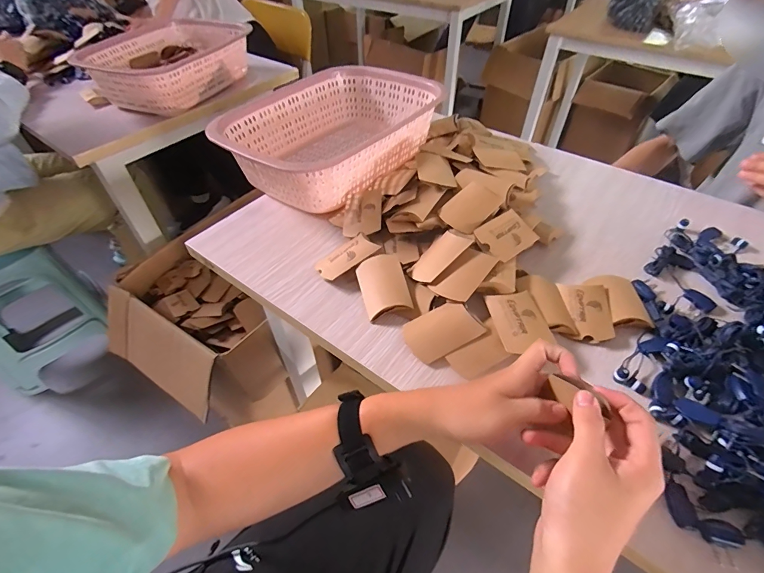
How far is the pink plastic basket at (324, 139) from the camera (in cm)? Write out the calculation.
Edges: (247, 181), (441, 83)
True size ~ 38.8 cm
Apparent size = sqrt((441 - 247)**2 + (181 - 83)**2) = 217 px
Focal length ~ 390 px
Distance from the camera = focal length * true size / apparent size = 390 * 38.8 / 217 = 69.7 cm
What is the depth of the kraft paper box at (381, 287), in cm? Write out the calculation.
Edges: (373, 256), (390, 310)
True size ~ 7.2 cm
Apparent size = sqrt((390 - 373)**2 + (310 - 256)**2) = 57 px
Distance from the camera = focal length * true size / apparent size = 390 * 7.2 / 57 = 49.3 cm
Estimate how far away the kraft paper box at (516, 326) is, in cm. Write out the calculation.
Edges: (496, 295), (520, 354)
True size ~ 7.2 cm
Apparent size = sqrt((520 - 496)**2 + (354 - 295)**2) = 64 px
Distance from the camera = focal length * true size / apparent size = 390 * 7.2 / 64 = 43.9 cm
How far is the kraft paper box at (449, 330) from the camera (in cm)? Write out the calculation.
Edges: (409, 348), (471, 314)
True size ~ 8.3 cm
Apparent size = sqrt((471 - 409)**2 + (348 - 314)**2) = 71 px
Distance from the camera = focal length * true size / apparent size = 390 * 8.3 / 71 = 45.6 cm
